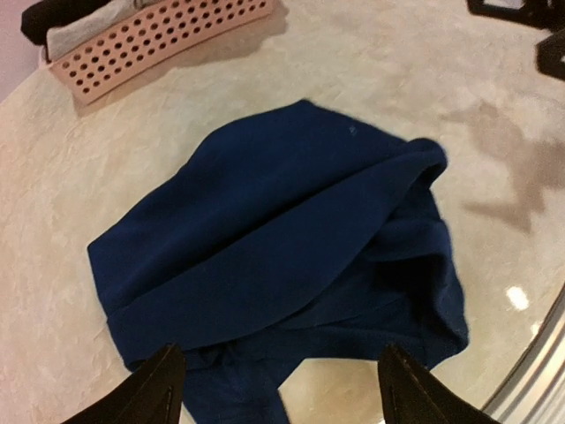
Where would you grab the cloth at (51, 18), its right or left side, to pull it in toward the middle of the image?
Right
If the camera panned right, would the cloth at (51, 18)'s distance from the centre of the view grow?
Yes
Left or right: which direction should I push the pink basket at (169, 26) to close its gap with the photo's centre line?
Right
